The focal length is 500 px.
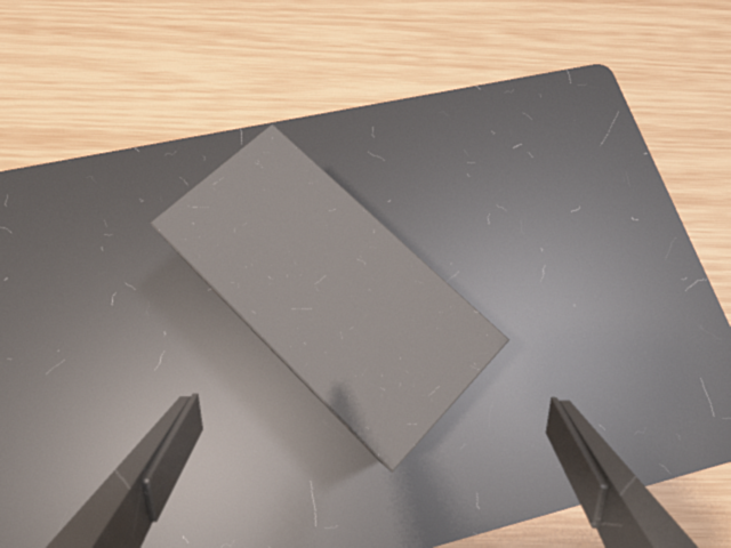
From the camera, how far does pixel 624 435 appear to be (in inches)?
11.48

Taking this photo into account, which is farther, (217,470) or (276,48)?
(276,48)

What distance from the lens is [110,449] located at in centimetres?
27.7

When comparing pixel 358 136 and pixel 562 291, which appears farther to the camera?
pixel 358 136

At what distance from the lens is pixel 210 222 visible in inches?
9.34

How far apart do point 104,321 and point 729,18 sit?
50.6 centimetres

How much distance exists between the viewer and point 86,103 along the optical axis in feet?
1.127

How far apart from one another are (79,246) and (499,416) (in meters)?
0.277

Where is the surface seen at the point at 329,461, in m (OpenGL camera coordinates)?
(-0.020, -0.106, -0.280)

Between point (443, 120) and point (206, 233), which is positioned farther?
point (443, 120)

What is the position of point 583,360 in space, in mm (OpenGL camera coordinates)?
(133, -53, -304)

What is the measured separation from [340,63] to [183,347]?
227 millimetres

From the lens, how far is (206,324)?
0.985ft

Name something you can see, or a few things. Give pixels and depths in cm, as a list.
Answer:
- box [331,293]: 22.9 cm

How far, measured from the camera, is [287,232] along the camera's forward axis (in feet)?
0.779

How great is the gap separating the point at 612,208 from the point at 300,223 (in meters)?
0.221

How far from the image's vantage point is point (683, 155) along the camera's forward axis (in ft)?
1.155

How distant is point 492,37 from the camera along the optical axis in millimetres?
376
